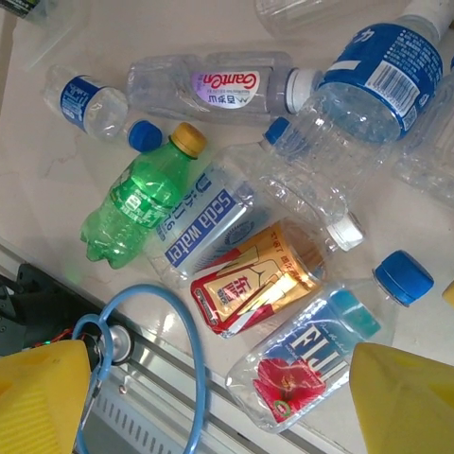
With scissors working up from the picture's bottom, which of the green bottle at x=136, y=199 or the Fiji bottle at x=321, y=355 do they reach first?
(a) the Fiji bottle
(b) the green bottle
a
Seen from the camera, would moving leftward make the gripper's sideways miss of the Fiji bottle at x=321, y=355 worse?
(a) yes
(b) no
a
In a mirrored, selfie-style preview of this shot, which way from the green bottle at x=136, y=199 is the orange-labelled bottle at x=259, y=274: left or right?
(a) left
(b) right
a
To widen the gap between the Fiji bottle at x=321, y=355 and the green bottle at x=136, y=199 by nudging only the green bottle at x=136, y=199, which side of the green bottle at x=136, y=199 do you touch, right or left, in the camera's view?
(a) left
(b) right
b
